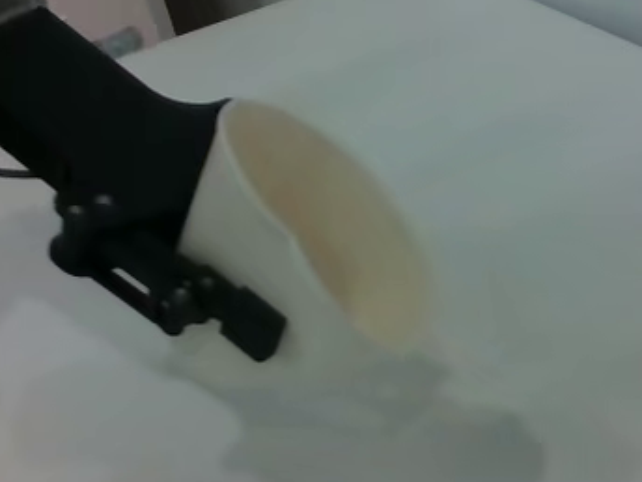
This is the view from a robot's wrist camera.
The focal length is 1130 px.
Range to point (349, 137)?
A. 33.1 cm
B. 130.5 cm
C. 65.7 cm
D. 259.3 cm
C
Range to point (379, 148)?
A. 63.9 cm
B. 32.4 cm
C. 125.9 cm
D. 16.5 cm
A
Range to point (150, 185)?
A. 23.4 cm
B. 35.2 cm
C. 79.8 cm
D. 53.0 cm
B
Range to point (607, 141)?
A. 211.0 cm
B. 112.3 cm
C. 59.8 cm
C
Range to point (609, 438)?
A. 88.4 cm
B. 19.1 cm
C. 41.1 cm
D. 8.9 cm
C
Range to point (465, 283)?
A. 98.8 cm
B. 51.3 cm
B
